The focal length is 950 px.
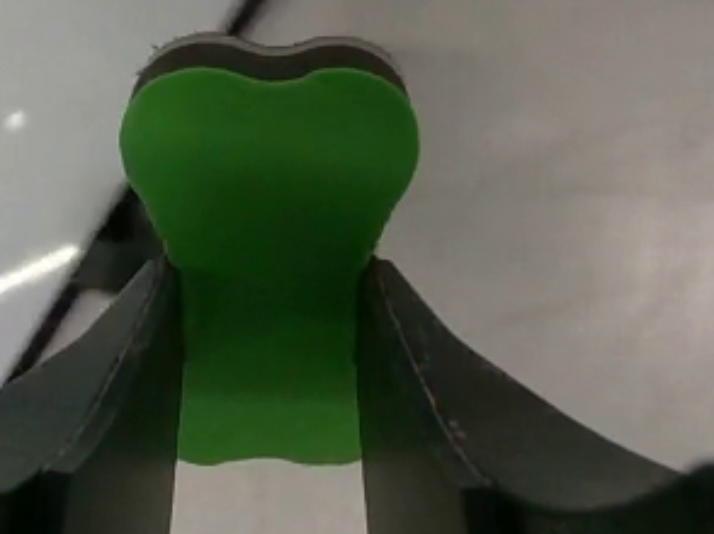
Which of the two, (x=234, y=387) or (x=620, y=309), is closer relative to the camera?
(x=234, y=387)

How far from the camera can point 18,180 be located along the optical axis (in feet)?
0.856

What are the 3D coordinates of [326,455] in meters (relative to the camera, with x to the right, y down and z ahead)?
(-0.005, 0.031, 0.164)

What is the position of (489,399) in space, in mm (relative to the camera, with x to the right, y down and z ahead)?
(13, 13, 95)

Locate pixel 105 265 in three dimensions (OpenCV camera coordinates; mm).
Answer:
(-69, 0, 256)

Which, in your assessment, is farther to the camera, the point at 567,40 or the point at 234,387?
the point at 567,40

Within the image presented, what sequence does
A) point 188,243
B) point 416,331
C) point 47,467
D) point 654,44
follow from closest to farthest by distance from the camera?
point 47,467
point 416,331
point 188,243
point 654,44

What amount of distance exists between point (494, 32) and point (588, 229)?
5.3 centimetres

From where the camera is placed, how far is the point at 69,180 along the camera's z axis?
0.258m

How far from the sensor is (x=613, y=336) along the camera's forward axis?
9.35 inches

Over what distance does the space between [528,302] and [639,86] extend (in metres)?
0.059

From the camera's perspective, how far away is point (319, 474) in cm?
25.5

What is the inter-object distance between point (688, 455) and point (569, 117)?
3.36 inches

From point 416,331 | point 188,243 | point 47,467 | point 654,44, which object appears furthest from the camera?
point 654,44

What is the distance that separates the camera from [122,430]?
0.084 m

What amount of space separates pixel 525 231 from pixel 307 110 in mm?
118

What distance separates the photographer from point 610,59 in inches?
9.07

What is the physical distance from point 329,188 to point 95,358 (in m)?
0.048

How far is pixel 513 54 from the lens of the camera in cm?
23.4

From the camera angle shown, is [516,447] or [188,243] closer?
[516,447]

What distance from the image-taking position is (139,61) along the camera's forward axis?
25.0 centimetres

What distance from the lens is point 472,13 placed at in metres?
0.234

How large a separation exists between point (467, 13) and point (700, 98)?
0.059 metres
